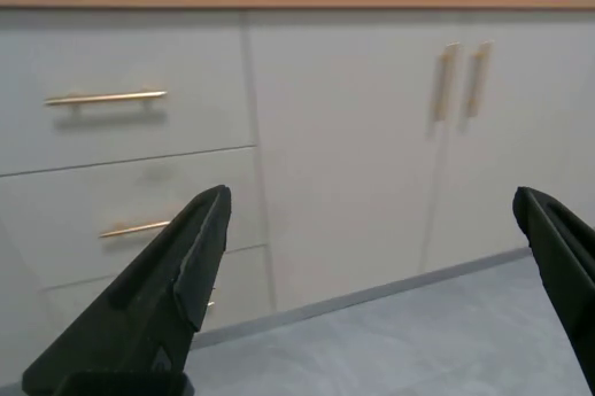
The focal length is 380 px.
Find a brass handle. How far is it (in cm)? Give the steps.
Pixel: (480, 56)
Opposite edges: (469, 116), (483, 43)
Span in the image = √((483 - 469)² + (116 - 43)²) = 74 px
True span ≈ 14.7 cm
Depth = focal length · true span / span in the image = 380 · 14.7 / 74 = 75.5 cm
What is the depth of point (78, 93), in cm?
51.4
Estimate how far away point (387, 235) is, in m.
0.918
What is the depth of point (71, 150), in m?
0.550
